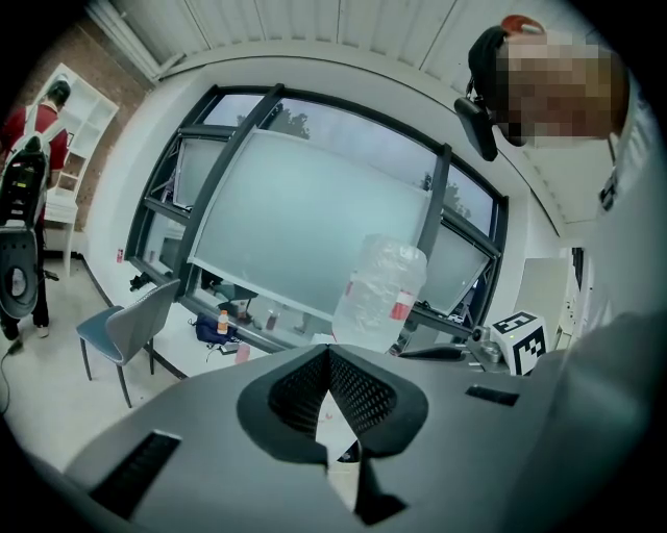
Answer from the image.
i need the depth for point (329, 258)
Measure in mm. The camera is 1134 mm from point (329, 258).
what depth is point (390, 165) at
Measure in mm. I'd say 1132 mm.
From point (361, 287), how far is point (329, 258) (mm)? About 624 mm, straight-line.
Between point (383, 143) and point (361, 287), which is further from where the shot was taken? Point (383, 143) is the more distant one.
Compute the depth of point (327, 179) in camera coordinates. Measure in mm. I'd say 1099 mm.
Estimate the real-world distance between point (205, 233) and point (390, 165). Measure in mm. It comes to 1628 mm.
How far from the camera would you say point (205, 233) is (mm)? 1086 mm from the camera.
how far is point (327, 179) from point (383, 143) in real life
Measure in mm. About 631 mm apart.
